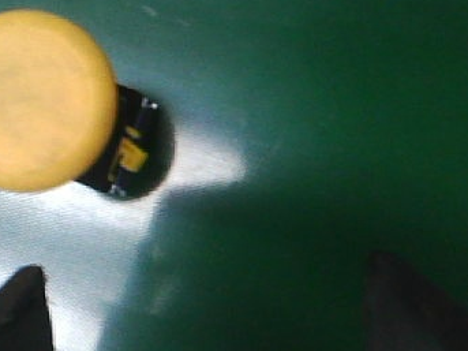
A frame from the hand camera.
(1) What's the spacing between the jaw tips and the yellow button at [27, 82]?
Options: 108 mm | 56 mm | 29 mm
Solution: 56 mm
